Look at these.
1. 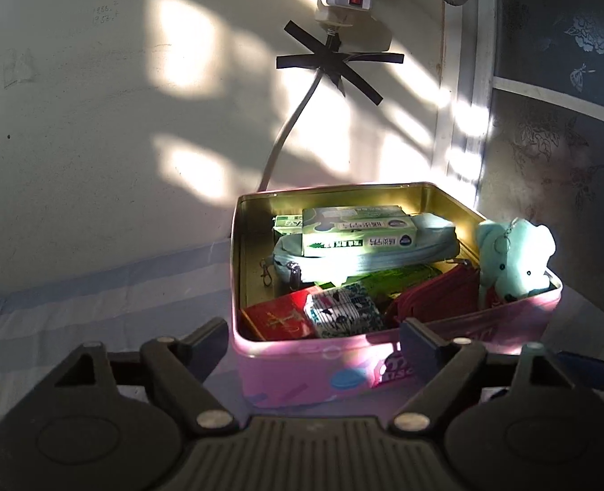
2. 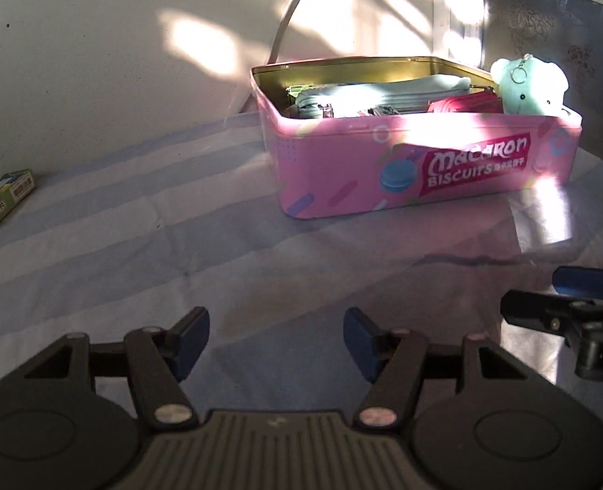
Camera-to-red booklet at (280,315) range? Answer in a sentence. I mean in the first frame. Seen from the camera, the red booklet at (280,315) lies at a depth of 0.285 metres.
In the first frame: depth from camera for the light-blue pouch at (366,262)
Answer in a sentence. The camera is separated from the light-blue pouch at (366,262) by 0.337 metres.
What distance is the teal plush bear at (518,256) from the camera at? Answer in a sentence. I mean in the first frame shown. The distance between the lens and the teal plush bear at (518,256) is 0.262 metres.
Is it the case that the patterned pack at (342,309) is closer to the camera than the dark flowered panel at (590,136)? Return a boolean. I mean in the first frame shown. true
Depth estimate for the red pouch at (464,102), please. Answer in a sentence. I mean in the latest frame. In camera coordinates, the red pouch at (464,102) has a depth of 0.242 metres.
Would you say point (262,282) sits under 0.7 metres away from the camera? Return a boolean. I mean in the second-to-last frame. true
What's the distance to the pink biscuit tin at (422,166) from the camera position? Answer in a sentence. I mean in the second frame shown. The estimated depth of the pink biscuit tin at (422,166) from the camera is 0.232 metres.
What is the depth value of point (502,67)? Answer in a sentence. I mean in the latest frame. Seen from the camera, point (502,67) lies at a depth of 0.275 metres.
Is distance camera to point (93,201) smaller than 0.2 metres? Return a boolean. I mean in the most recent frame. false
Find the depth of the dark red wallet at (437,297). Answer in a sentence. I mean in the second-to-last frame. The distance between the lens and the dark red wallet at (437,297) is 0.253 metres.
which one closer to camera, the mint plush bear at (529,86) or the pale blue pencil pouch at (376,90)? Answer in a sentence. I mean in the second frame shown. Between the mint plush bear at (529,86) and the pale blue pencil pouch at (376,90), the one more in the foreground is the mint plush bear.
